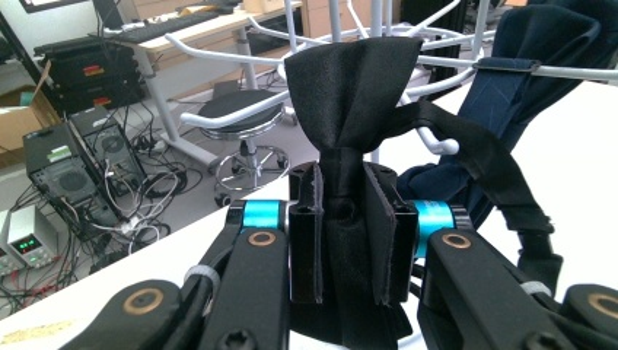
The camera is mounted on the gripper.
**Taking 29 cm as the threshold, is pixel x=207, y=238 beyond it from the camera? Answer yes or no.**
yes

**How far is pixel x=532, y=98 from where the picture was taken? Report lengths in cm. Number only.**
12.6

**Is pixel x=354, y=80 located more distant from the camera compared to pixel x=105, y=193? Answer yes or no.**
no

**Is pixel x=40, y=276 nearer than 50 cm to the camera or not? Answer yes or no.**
no

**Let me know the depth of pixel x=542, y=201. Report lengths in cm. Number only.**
34.3

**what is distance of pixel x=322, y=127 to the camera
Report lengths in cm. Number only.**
8.8

